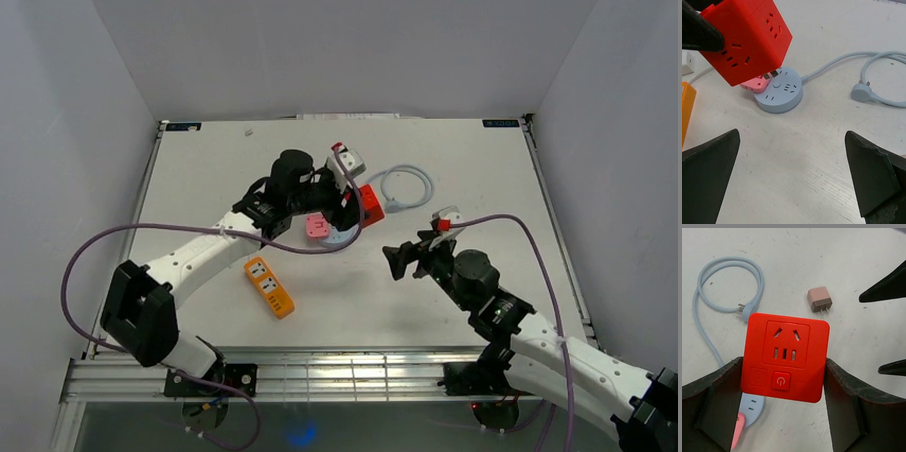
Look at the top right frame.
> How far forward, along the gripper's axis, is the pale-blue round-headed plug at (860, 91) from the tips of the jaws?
6.5 in.
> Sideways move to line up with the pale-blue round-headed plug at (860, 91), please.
Something like 4.7 in to the right.
